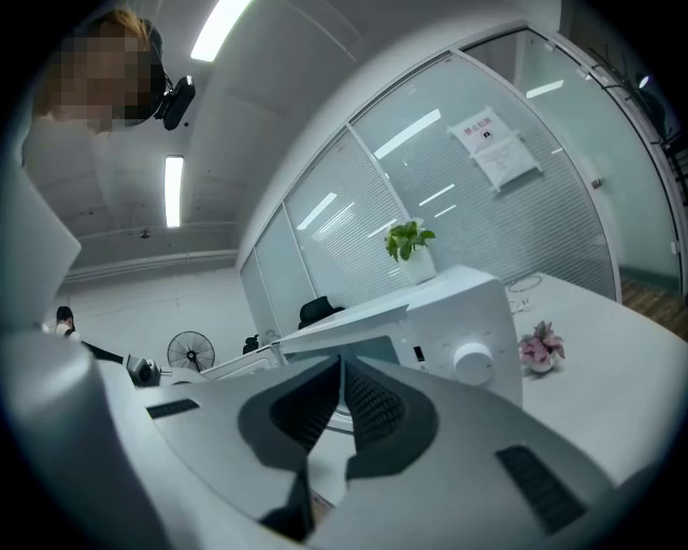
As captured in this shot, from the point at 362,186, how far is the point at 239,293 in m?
3.097

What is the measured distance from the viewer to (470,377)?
113mm

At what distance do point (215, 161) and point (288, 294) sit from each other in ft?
7.832

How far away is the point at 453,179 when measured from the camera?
76.3 centimetres

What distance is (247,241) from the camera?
246.6cm

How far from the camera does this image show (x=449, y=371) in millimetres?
136

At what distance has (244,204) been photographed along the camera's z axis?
7.940 ft

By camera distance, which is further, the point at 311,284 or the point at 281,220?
the point at 281,220

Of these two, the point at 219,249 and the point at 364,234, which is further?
the point at 219,249

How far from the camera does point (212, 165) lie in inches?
70.49

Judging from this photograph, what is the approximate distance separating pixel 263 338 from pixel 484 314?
3.290 meters

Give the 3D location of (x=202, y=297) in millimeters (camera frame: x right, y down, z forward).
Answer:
(-2742, 413, 2450)

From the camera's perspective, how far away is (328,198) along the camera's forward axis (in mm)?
1330

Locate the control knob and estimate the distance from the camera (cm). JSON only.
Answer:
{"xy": [474, 363], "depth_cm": 11.1}

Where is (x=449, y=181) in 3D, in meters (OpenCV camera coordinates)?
(0.603, -0.555, 0.775)

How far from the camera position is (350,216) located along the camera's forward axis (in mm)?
1218

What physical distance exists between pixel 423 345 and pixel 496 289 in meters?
0.089

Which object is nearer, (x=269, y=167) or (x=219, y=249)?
(x=269, y=167)
